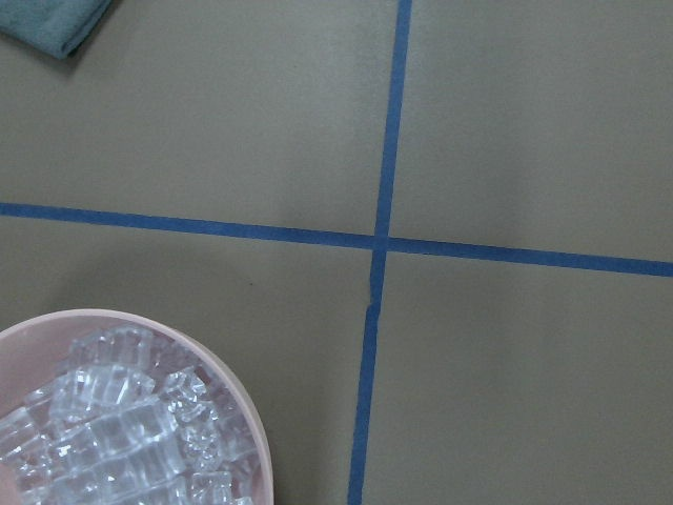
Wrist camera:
Input: For this image, determine the depth of point <448, 388>.
Output: 0.337 m.
Input: Point <191, 458> is how far from the camera?
Output: 0.289 m.
Input: Camera distance of point <658, 231>?
Output: 0.338 m.
Input: From the camera's point of view, is point <44, 97> or point <178, 410> farther away?
Output: Point <44, 97>.
